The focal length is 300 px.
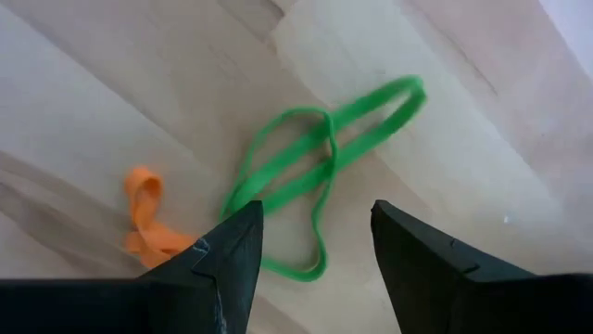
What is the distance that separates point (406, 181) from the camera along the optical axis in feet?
0.399

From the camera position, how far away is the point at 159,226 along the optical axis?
104 mm

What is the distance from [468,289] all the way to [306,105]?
7.4 cm

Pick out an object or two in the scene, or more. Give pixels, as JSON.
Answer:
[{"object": "small orange band", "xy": [144, 213]}, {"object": "green rubber band", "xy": [315, 139]}]

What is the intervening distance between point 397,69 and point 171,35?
0.079 metres

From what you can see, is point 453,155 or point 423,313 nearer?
point 423,313

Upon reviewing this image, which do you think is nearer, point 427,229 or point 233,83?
point 427,229

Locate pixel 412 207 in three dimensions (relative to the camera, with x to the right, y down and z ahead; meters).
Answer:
(0.049, 0.017, 0.125)

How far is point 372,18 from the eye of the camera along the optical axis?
0.347 ft

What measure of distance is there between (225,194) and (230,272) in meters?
0.047

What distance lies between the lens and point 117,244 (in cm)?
10.6

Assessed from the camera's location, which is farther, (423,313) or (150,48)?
(150,48)

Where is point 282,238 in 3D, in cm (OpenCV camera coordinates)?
(-0.5, 2.8, 11.7)

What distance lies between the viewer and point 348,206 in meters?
0.119

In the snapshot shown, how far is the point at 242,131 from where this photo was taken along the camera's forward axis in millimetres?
106

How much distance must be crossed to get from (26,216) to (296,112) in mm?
97

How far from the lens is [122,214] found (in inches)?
4.12

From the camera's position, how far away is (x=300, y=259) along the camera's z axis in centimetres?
12.0
